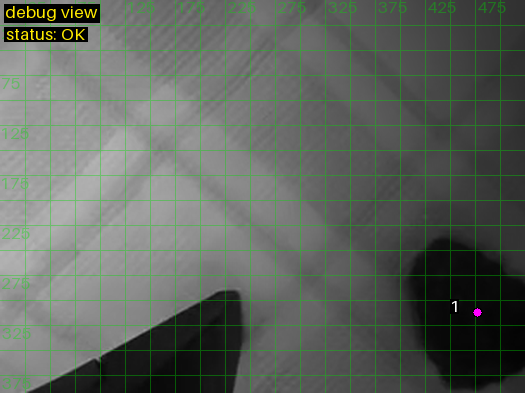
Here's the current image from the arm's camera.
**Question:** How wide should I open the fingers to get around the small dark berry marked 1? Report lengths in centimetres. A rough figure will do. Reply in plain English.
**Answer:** The small dark berry marked 1: about 2 centimeters.

